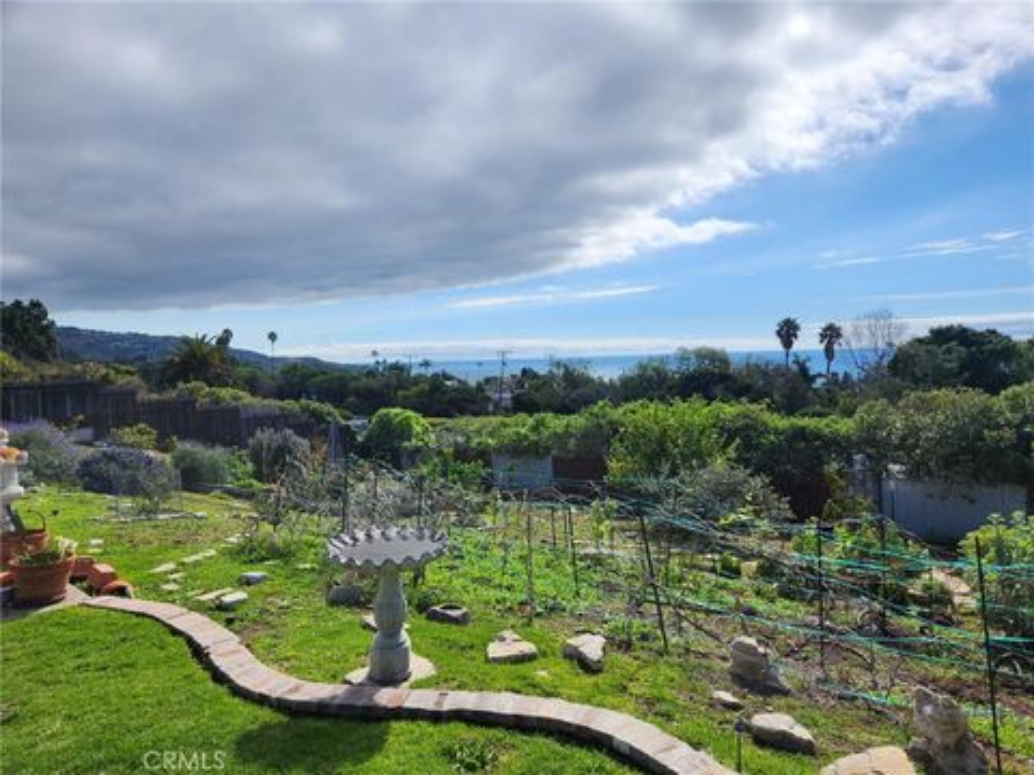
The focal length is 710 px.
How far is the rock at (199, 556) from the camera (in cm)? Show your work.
Edges: (182, 562), (216, 550)
Physical size: about 33.2 cm
Size in pixels = sqrt((216 - 182)^2 + (562 - 550)^2) = 36 px
Distance = focal length * physical size / size in pixels = 710 * 33.2 / 36 = 654.8 cm
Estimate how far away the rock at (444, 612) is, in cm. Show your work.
Edges: (425, 611), (470, 615)
Physical size: about 31.5 cm
Size in pixels = sqrt((470 - 425)^2 + (615 - 611)^2) = 45 px
Distance = focal length * physical size / size in pixels = 710 * 31.5 / 45 = 497.0 cm
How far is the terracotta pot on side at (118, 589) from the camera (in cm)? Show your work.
Edges: (99, 591), (132, 594)
Physical size: about 25.8 cm
Size in pixels = sqrt((132 - 99)^2 + (594 - 591)^2) = 33 px
Distance = focal length * physical size / size in pixels = 710 * 25.8 / 33 = 555.1 cm
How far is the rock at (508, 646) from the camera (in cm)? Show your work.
Edges: (485, 650), (538, 650)
Physical size: about 31.6 cm
Size in pixels = 538 - 485 = 53 px
Distance = focal length * physical size / size in pixels = 710 * 31.6 / 53 = 423.3 cm
